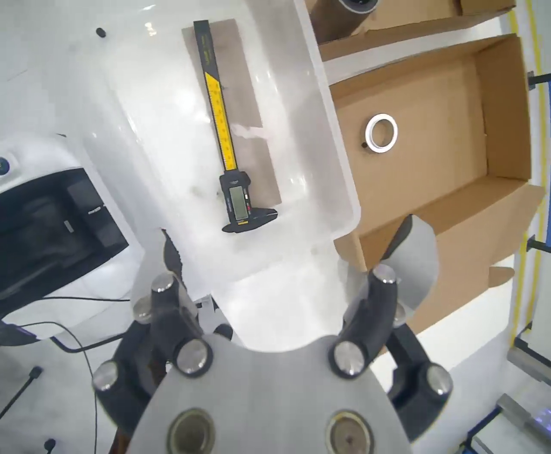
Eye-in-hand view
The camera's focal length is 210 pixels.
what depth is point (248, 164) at About 10.0 inches
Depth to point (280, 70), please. About 8.8 inches
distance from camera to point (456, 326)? About 17.1 inches
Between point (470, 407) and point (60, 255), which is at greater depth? Point (470, 407)
